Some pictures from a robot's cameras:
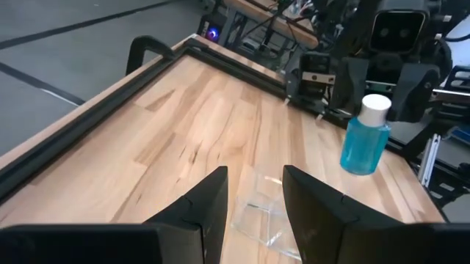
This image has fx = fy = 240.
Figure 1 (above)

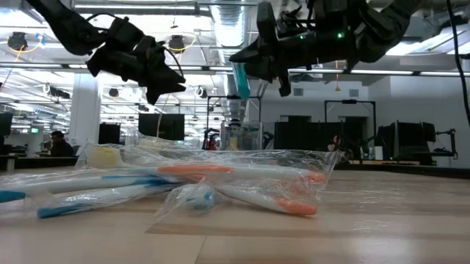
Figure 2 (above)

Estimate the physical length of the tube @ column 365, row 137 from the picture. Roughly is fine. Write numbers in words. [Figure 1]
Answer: eight centimetres
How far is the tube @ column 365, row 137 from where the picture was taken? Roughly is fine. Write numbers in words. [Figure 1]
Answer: twenty-one centimetres
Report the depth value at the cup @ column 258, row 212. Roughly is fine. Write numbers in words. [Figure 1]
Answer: thirty-five centimetres
